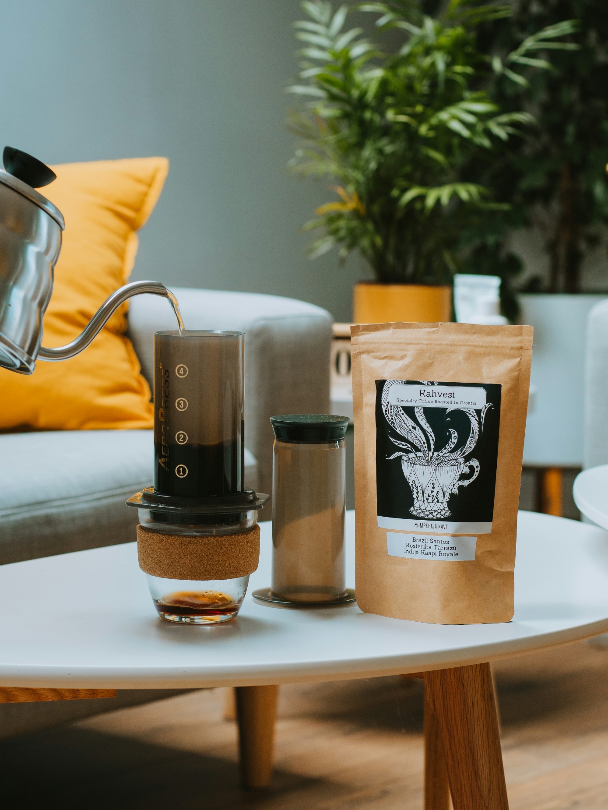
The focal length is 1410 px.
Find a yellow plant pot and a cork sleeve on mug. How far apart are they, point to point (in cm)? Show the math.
Yellow plant pot: pixel (401, 303), depth ≈ 256.8 cm
Cork sleeve on mug: pixel (198, 555), depth ≈ 100.4 cm
Difference in the image plane ≈ 38.6 cm
Depth difference = 256.8 - 100.4 = 156.4 cm
Straight-line distance = √(difference in the image plane² + depth difference²) = √(38.6² + 156.4²) = 161.1 cm
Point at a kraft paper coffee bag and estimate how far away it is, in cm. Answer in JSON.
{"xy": [439, 466], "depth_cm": 101.5}
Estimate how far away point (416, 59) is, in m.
2.75
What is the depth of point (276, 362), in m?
1.86
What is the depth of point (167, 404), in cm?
101.6
